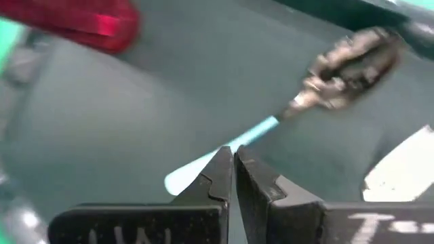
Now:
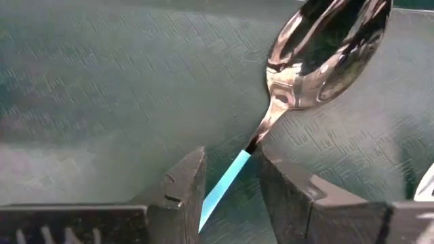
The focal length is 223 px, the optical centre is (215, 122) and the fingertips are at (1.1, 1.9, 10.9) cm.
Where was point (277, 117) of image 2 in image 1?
[304, 106]
